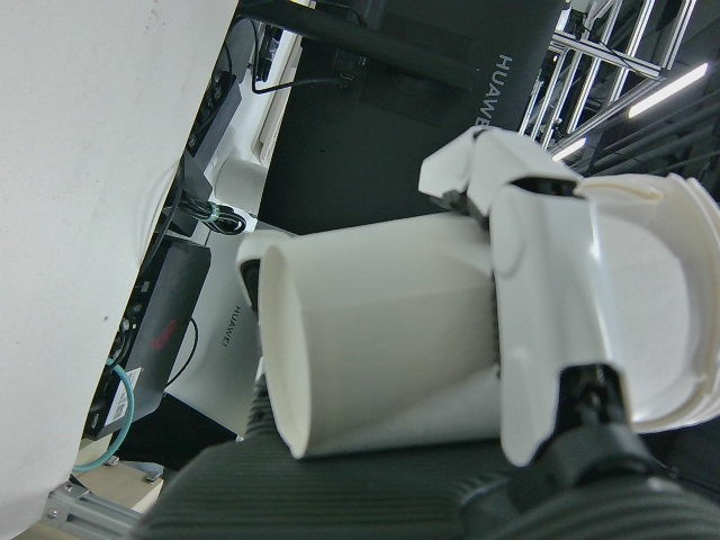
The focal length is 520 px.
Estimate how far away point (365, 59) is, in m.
0.710
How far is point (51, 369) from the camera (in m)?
0.436
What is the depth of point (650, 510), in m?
0.067
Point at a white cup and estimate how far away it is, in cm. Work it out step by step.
Position in the image: (378, 320)
Endpoints: (369, 227), (391, 447)
Apparent span = √((391 − 369)² + (447 − 227)²) = 221 px
Real span ≈ 4.5 cm
Depth = focal length × real span ÷ apparent span = 520 × 4.5 ÷ 221 = 10.6 cm
